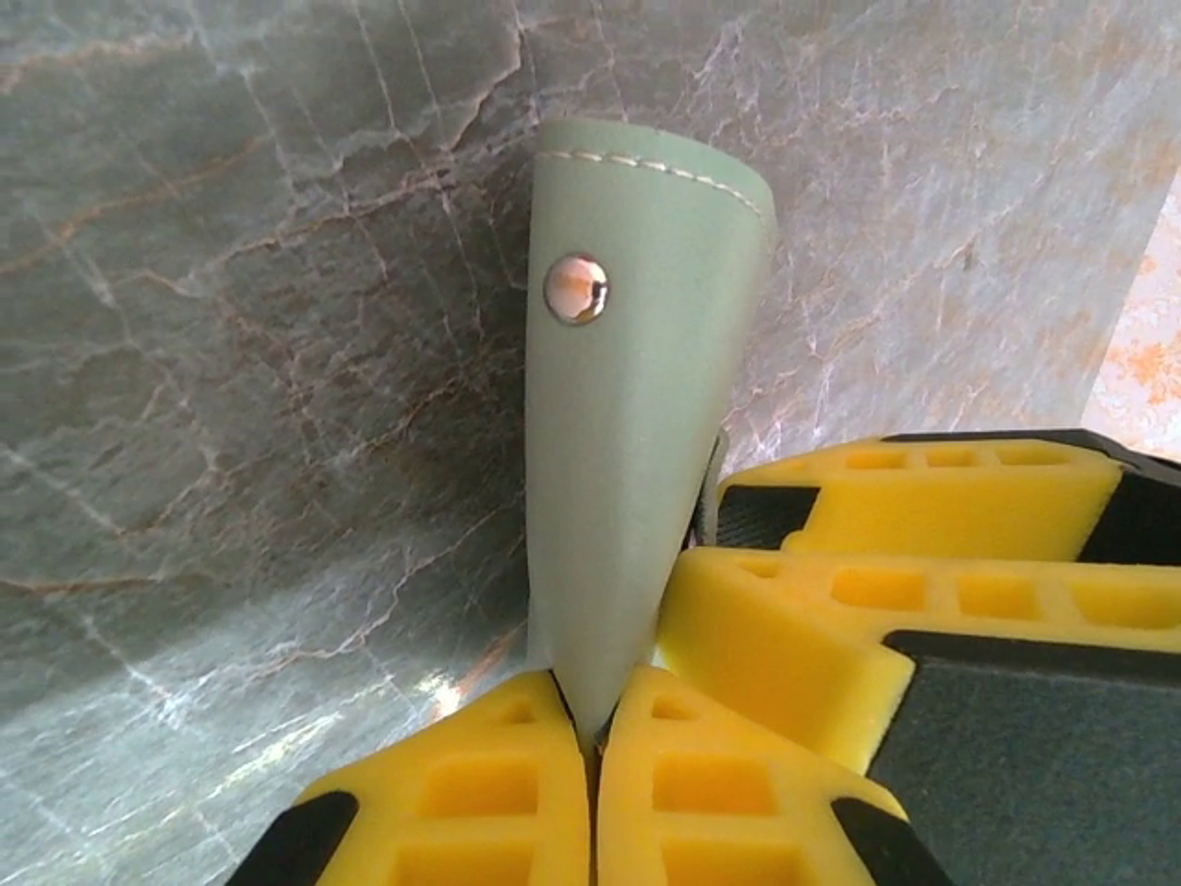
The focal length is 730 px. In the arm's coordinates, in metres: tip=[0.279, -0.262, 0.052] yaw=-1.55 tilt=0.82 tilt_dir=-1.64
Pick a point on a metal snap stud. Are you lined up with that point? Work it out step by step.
Metal snap stud: pixel (576, 287)
Where the gripper would land if lowered vertically: (414, 579)
Offset right in the picture: about 0.007 m
Offset up in the picture: about 0.053 m
Picture right, in the arm's axes = (cos(yaw), sin(yaw)) = (cos(-1.55), sin(-1.55)) = (0.021, -1.000)
Picture up, in the arm's axes = (-sin(yaw), cos(yaw)) = (1.000, 0.021)
Move = offset right * picture right + offset up * picture up = 0.007 * (0.021, -1.000) + 0.053 * (1.000, 0.021) = (0.053, -0.006) m
Target = tip + move = (0.279, -0.262) + (0.053, -0.006) = (0.332, -0.268) m
Length of the move = sqrt(0.053^2 + (-0.006)^2) = 0.053 m
Lined up (within 0.02 m)? 0.053 >= 0.02, so no
